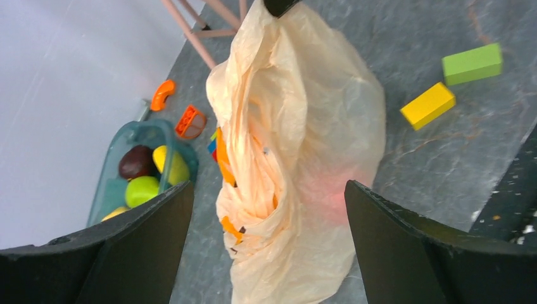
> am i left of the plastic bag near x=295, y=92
Yes
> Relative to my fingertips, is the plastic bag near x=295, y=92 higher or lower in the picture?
In the picture, the plastic bag near x=295, y=92 appears higher than the fingertips.
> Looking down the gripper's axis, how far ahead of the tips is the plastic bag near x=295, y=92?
Something like 105 mm.
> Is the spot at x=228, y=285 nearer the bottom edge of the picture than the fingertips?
Yes.
